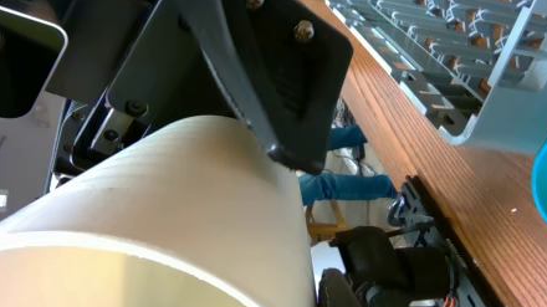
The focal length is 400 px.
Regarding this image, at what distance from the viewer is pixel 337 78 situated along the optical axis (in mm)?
124

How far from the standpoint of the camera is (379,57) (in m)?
0.492

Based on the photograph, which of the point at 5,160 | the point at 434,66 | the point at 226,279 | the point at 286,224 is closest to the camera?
the point at 226,279

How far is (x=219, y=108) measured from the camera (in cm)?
16.8

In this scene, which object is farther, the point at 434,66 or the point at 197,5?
the point at 434,66

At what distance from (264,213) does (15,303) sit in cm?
6.2

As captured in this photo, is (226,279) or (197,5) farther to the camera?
(197,5)

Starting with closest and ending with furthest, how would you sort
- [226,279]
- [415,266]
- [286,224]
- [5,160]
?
[226,279]
[286,224]
[415,266]
[5,160]

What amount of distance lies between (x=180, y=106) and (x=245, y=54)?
66 millimetres

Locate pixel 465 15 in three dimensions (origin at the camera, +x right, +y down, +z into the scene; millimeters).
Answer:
(236, -169, 468)

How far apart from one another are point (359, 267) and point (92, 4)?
1.184 ft

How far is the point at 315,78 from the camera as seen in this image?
12.3 centimetres

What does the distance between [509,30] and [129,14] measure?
41.7cm

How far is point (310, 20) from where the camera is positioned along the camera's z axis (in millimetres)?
132

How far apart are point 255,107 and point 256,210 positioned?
0.028 meters

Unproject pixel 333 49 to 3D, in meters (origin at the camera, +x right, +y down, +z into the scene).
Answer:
(0.020, -0.035, 0.131)

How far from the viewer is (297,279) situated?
76 mm

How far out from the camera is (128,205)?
7.0cm

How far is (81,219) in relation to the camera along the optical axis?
0.065 metres

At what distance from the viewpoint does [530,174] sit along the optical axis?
1.273 feet

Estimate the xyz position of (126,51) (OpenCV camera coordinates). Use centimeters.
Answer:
(-5.4, -3.8, 15.4)

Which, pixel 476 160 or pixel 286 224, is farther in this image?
pixel 476 160

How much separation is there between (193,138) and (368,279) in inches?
14.17
